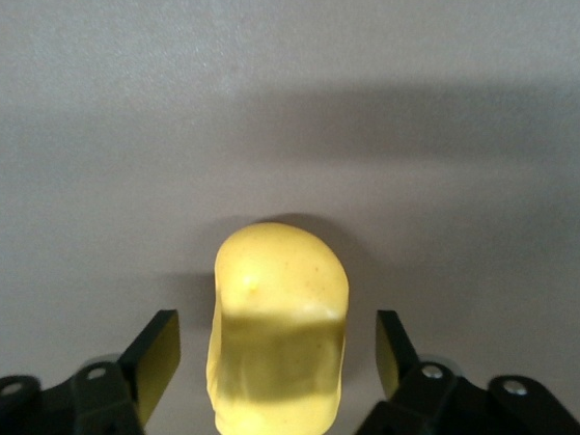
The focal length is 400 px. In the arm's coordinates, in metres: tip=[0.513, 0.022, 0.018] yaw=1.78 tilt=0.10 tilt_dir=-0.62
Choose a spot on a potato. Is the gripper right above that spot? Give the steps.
Potato: pixel (278, 336)
Going straight down, the gripper lands at: (277, 342)
Error right in the picture ≈ 0.005 m
Error up in the picture ≈ 0.018 m
Picture right, in the arm's axes = (cos(yaw), sin(yaw)) = (cos(1.78), sin(1.78)) = (-0.208, 0.978)
Picture up, in the arm's axes = (-sin(yaw), cos(yaw)) = (-0.978, -0.208)
Move = error right · picture right + error up · picture up = 0.005 · (-0.208, 0.978) + 0.018 · (-0.978, -0.208) = (-0.019, 0.001) m
Goal = tip + move = (0.513, 0.022) + (-0.019, 0.001) = (0.494, 0.023) m
Length of the move = √((-0.019)² + 0.001²) = 0.019 m
Lined up (within 0.02 m)? 0.019 < 0.02, so yes
